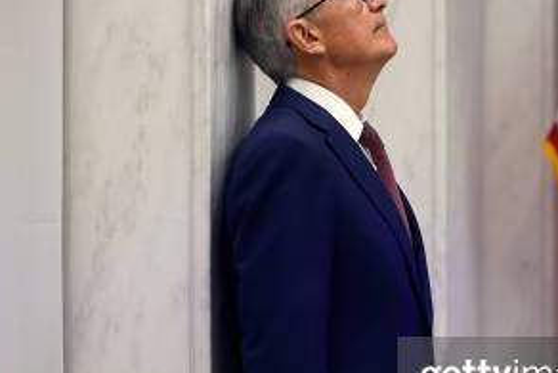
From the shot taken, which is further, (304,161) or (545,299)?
(545,299)

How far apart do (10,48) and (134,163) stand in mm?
314

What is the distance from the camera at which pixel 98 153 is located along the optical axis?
3269 mm

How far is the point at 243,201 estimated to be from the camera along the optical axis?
3.06 metres

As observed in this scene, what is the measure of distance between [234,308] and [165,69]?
0.48 meters

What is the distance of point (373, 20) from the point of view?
10.8 ft

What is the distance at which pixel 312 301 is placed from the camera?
2.93 metres

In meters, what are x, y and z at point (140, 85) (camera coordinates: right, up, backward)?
(-0.26, 0.19, -3.25)

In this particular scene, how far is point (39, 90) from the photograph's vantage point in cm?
325

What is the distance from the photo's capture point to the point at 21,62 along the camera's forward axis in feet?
10.6

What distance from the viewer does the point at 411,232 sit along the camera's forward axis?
3.37 meters

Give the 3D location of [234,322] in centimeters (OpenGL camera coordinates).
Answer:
(-9, -26, -333)

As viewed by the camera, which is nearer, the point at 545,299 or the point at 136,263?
the point at 136,263

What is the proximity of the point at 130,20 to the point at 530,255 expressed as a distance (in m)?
4.12

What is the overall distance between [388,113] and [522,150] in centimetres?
178

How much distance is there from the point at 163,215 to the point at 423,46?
2.43 metres

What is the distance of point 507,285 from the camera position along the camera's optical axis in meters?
7.09

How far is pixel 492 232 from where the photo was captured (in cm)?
715

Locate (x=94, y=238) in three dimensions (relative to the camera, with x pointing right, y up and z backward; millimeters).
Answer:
(-353, -99, -3275)

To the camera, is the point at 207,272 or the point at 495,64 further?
the point at 495,64

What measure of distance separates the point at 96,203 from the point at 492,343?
13.2 feet
